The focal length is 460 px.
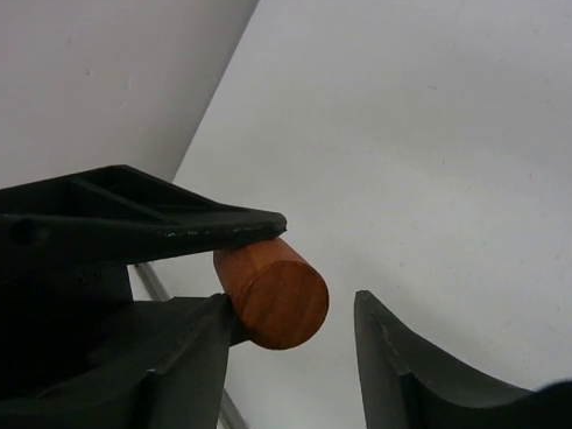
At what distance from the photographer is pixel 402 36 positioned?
1.609ft

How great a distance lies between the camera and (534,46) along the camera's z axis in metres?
0.38

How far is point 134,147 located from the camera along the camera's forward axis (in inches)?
32.60

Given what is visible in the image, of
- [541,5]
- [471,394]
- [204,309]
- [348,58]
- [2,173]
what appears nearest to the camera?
[471,394]

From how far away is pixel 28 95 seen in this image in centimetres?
70.4

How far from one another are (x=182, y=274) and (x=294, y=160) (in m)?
0.26

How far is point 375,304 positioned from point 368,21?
1.580 ft

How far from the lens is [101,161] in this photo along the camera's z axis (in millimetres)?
807

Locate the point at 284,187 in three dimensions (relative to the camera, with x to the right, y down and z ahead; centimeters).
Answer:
(-0.1, -3.3, 57.2)

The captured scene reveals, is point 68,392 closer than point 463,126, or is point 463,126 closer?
point 68,392

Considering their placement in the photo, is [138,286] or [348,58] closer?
[348,58]

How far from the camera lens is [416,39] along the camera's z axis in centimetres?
47.5

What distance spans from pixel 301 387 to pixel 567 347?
0.865 ft

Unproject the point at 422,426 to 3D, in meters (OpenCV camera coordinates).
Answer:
(0.018, 0.028, 0.059)

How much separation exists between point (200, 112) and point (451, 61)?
1.751 ft

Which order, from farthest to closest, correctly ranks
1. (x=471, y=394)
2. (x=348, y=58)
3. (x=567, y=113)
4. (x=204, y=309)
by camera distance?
(x=348, y=58), (x=567, y=113), (x=204, y=309), (x=471, y=394)

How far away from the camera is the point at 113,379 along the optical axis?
0.08 meters

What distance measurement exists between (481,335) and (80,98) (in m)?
0.68

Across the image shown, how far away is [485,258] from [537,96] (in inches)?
5.43

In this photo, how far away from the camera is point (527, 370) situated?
0.32 meters

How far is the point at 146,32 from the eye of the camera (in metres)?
0.76

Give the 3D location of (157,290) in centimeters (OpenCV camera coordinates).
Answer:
(-20.4, 12.2, 73.8)

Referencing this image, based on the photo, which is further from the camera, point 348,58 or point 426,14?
point 348,58
